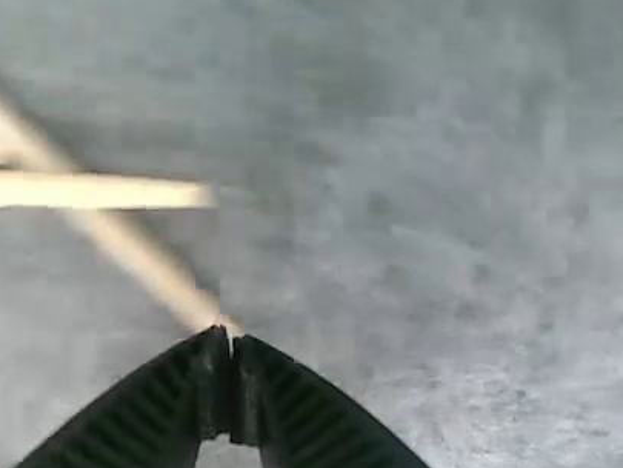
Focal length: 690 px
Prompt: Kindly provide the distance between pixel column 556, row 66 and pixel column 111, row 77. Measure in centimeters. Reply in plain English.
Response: Straight-line distance, pixel column 556, row 66 to pixel column 111, row 77: 6.5 cm.

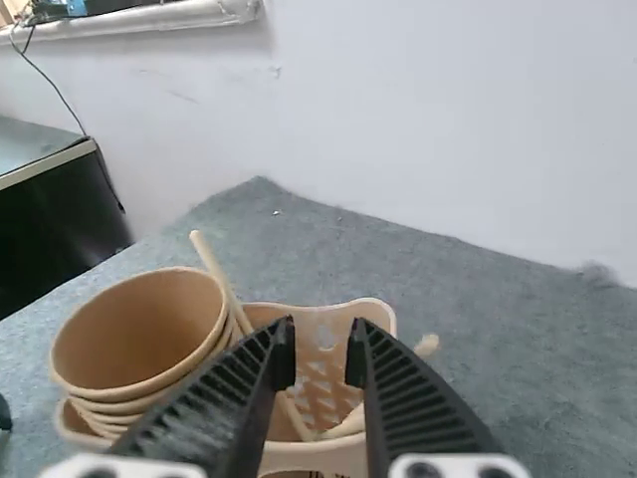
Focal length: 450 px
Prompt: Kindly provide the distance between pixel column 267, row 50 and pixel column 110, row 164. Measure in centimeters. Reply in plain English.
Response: Straight-line distance, pixel column 267, row 50 to pixel column 110, row 164: 68.4 cm.

